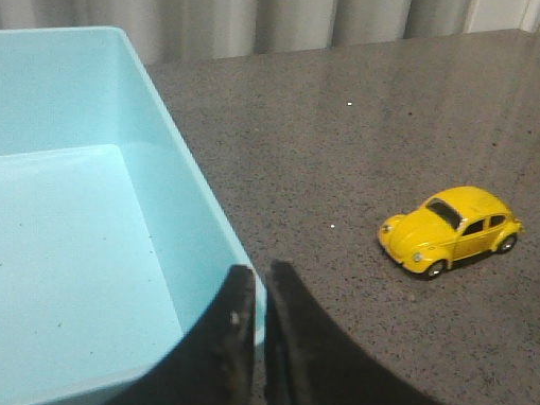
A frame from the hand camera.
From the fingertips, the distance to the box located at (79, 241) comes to twenty-five centimetres.
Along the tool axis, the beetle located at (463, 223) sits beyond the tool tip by twenty-one centimetres.
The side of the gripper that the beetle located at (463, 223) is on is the right.
